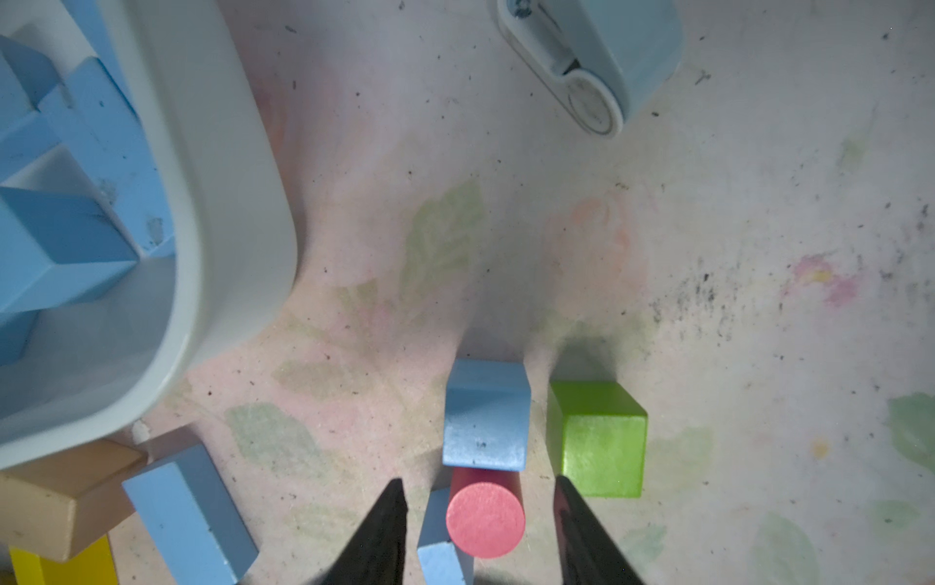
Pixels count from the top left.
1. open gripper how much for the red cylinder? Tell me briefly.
Around 29 mm across.
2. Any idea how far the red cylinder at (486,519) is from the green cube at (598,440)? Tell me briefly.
Around 49 mm, point to point.
